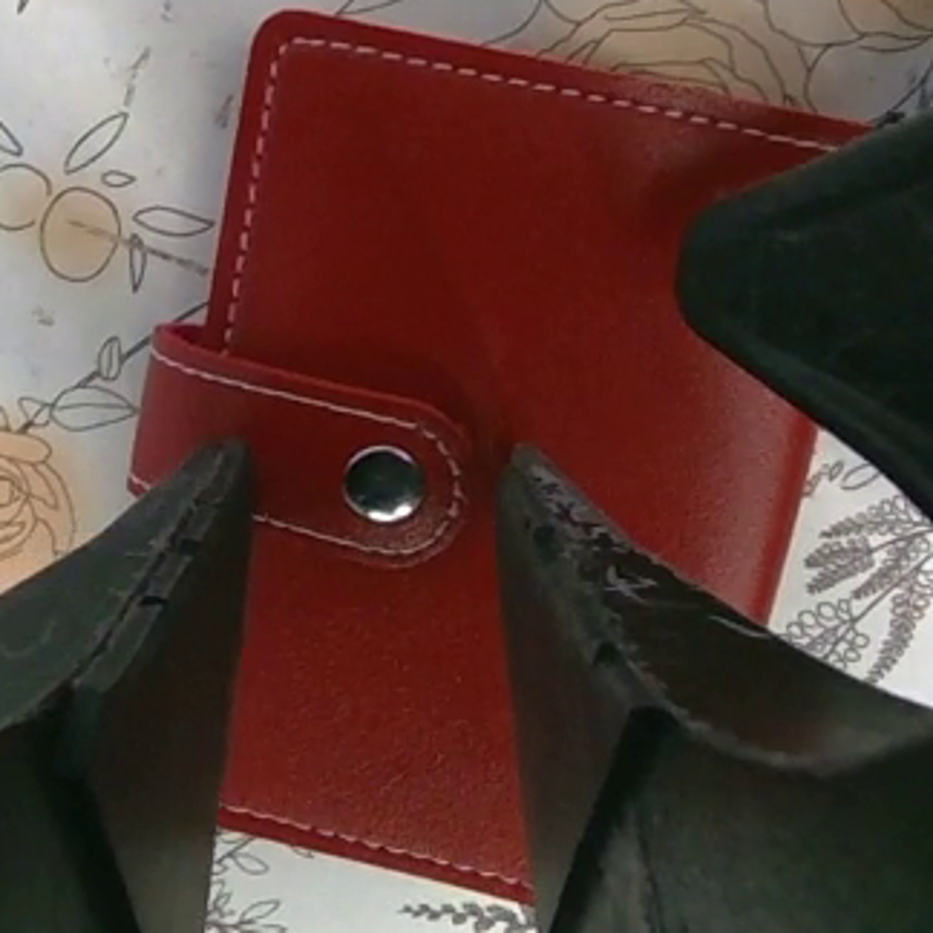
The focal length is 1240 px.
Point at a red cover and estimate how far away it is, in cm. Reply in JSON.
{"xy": [467, 185], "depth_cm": 14.3}
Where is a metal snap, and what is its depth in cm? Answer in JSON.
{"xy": [384, 476], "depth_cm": 14.7}
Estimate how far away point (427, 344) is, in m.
0.147
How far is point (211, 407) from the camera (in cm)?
14.9
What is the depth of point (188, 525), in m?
0.113
